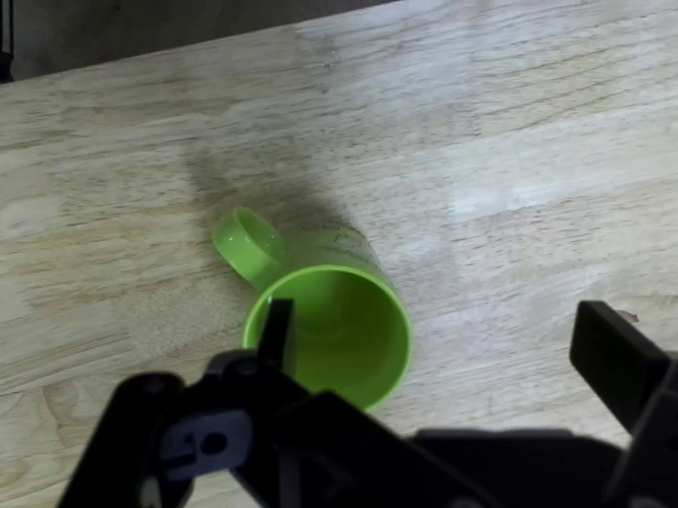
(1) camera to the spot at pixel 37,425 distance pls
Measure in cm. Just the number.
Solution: 36.3
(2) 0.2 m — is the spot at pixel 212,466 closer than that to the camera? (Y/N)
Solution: Y
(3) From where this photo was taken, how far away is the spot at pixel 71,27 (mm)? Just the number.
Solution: 919
